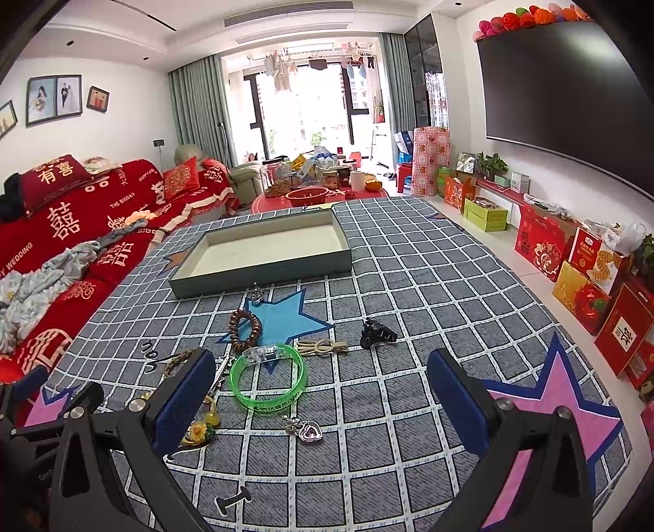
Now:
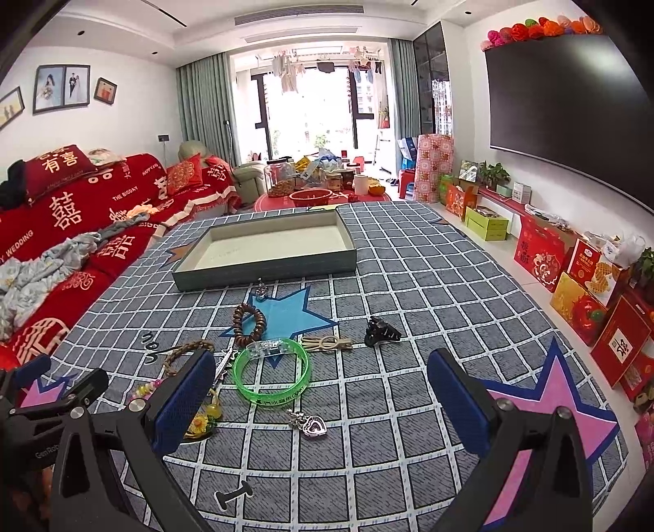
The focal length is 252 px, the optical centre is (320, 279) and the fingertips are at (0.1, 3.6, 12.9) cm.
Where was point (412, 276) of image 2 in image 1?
[408, 274]
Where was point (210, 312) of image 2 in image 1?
[207, 319]
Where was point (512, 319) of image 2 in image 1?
[512, 315]
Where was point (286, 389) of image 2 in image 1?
[282, 394]
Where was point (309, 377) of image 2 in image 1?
[304, 382]
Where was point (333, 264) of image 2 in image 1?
[328, 265]
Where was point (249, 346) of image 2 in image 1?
[245, 352]
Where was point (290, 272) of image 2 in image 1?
[285, 275]
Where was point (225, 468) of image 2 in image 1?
[224, 474]
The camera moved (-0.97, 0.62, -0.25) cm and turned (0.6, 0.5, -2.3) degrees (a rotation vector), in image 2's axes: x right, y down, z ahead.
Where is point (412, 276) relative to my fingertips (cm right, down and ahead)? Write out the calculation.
Match in image 1: (408, 274)
Lens distortion: small
Without the rotation = (408, 274) rotated by (-0.6, -0.5, 2.3) degrees = (406, 280)
Shift in x = 406 − 412 = -6 px, too small to triangulate
Estimated depth ≈ 34.8 cm
Right of the camera ≈ 13.3 cm
Down from the camera ≈ -0.4 cm
From the fingertips = (right, down, depth) − fingertips = (13.3, -0.4, 34.8) − (0.1, 3.6, 12.9) = (13.2, -4.0, 21.9) cm
Between the fingers? no
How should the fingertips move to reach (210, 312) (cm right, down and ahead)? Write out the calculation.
Match in image 1: (207, 319)
Lens distortion: small
Without the rotation = (207, 319) rotated by (-0.6, -0.5, 2.3) degrees = (203, 317)
Shift in x = 203 − 210 = -7 px, too small to triangulate
Estimated depth ≈ 31.5 cm
Right of the camera ≈ -14.8 cm
Down from the camera ≈ 4.5 cm
From the fingertips = (right, down, depth) − fingertips = (-14.8, 4.5, 31.5) − (0.1, 3.6, 12.9) = (-14.9, 0.9, 18.6) cm
Between the fingers? no
